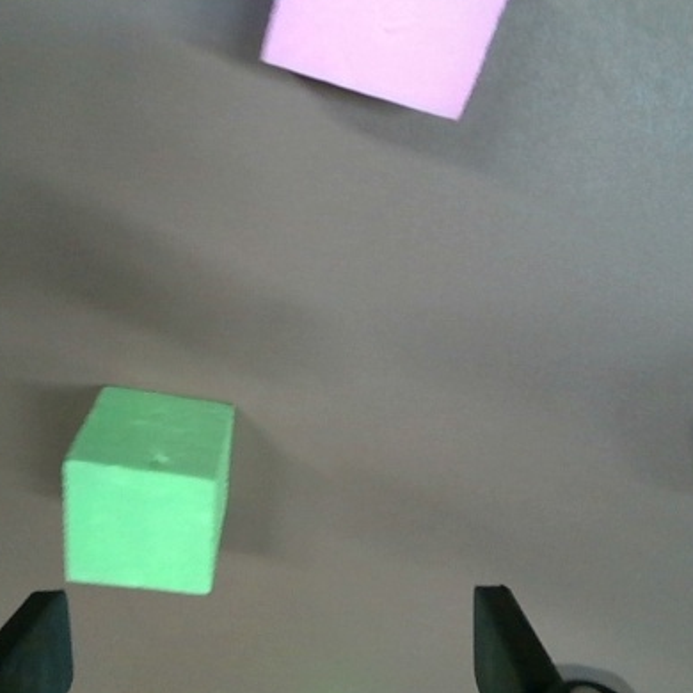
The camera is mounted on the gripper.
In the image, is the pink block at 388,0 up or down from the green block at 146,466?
Up
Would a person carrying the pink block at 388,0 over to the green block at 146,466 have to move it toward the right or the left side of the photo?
Left
